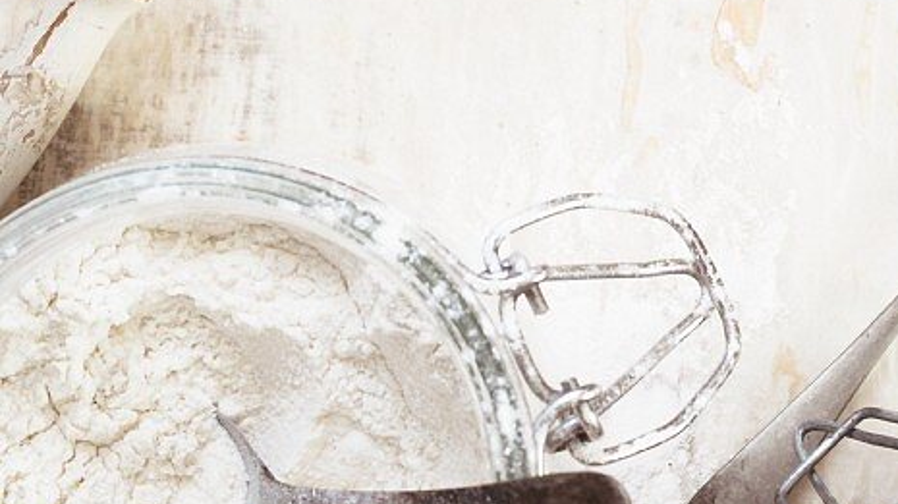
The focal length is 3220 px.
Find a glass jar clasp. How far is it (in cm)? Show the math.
Position in the image: (599, 398)
Edge pixels: (547, 203), (667, 439)
Size in pixels = √((667 - 547)² + (439 - 203)²) = 265 px
Real size ≈ 4.1 cm
Depth = focal length × real size / size in pixels = 3220 × 4.1 / 265 = 49.8 cm
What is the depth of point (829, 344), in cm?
54.3
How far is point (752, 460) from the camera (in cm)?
53.0
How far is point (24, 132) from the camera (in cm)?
52.9
